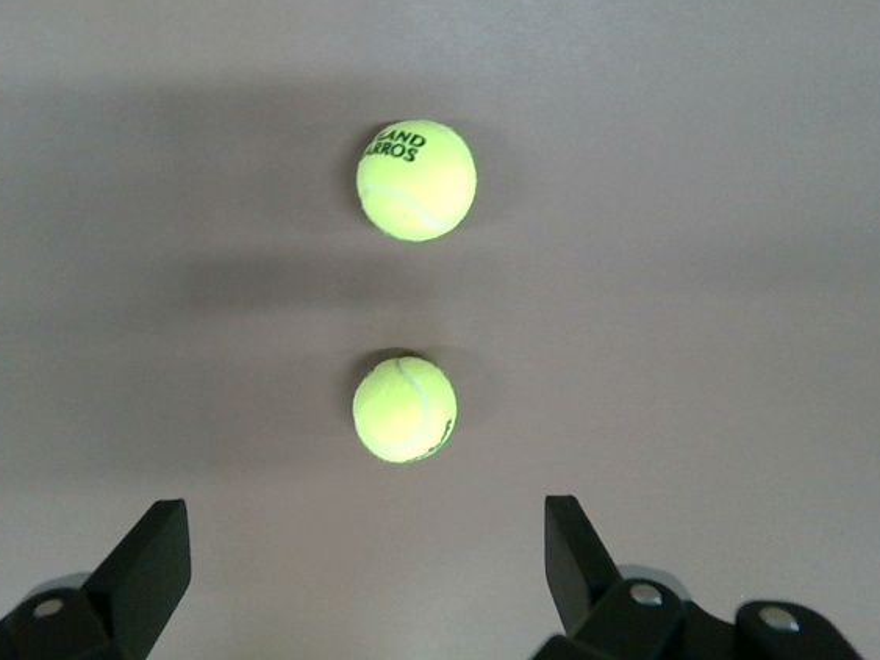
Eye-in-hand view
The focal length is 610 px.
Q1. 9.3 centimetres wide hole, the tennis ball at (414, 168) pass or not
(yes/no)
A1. yes

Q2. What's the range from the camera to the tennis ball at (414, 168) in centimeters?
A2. I'd say 31.8 centimetres.

